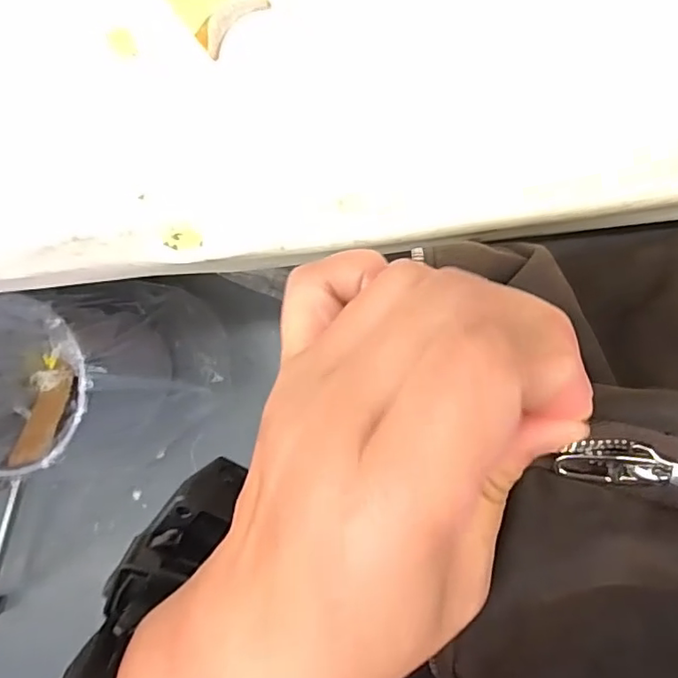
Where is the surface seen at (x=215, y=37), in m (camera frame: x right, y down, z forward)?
(-0.052, -0.133, 0.251)

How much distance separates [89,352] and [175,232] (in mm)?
683

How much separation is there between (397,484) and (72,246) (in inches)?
8.80

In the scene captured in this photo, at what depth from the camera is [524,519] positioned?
15.0 cm

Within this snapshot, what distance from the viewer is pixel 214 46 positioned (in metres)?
0.251

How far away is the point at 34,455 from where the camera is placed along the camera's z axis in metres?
0.934

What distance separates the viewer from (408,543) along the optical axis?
0.110 metres

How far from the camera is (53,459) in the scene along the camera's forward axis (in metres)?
0.897

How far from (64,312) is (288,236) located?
73.8 cm

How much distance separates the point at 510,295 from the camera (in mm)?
126

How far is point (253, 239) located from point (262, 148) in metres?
0.041

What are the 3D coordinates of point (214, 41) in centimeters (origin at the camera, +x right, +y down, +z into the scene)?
(-5.3, -13.2, 25.1)

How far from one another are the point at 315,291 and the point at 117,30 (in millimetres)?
189

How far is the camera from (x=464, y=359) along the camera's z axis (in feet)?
0.336

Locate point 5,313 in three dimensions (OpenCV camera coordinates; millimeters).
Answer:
(-522, -46, 975)

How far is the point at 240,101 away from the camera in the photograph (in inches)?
10.02

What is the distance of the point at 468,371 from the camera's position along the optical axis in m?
0.102

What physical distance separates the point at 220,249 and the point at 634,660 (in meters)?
0.222
